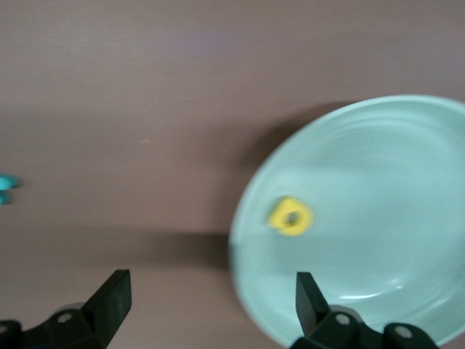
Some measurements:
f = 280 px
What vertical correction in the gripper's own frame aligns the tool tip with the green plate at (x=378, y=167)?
2.4 inches up.

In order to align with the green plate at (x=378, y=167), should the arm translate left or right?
right

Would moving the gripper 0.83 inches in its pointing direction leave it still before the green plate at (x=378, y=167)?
Yes.

